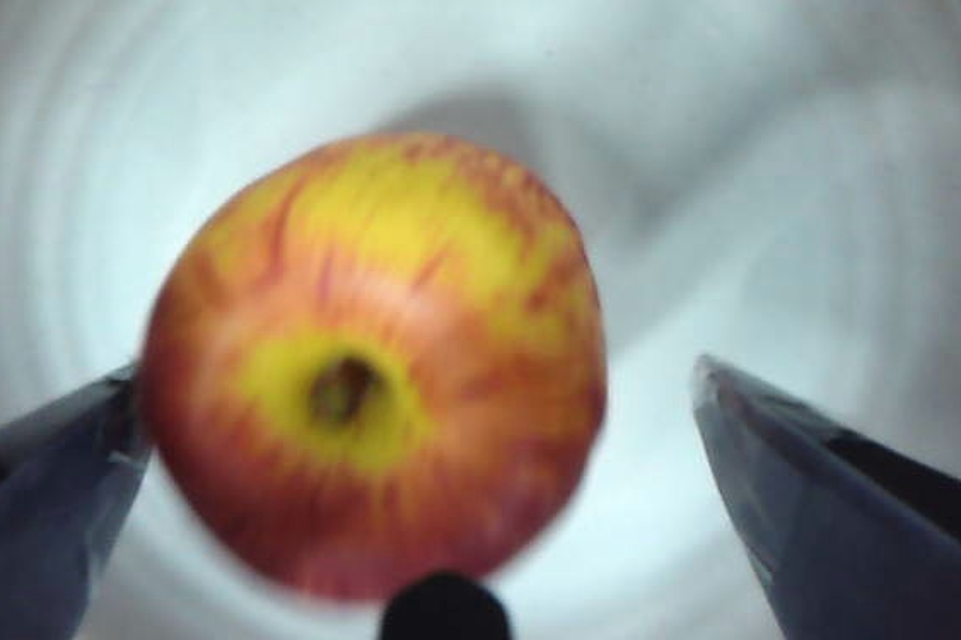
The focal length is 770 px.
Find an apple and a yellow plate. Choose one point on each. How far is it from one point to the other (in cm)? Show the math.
Apple: pixel (374, 463), depth ≈ 9.7 cm
Yellow plate: pixel (26, 94), depth ≈ 14.1 cm
Offset in the image plane ≈ 8.6 cm
Depth offset = 14.1 − 9.7 = 4.4 cm
Straight-line distance = √(offset in the image plane² + depth offset²) = √(8.6² + 4.4²) = 9.7 cm
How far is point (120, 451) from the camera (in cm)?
11.2
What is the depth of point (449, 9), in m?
0.146
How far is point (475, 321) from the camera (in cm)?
9.2
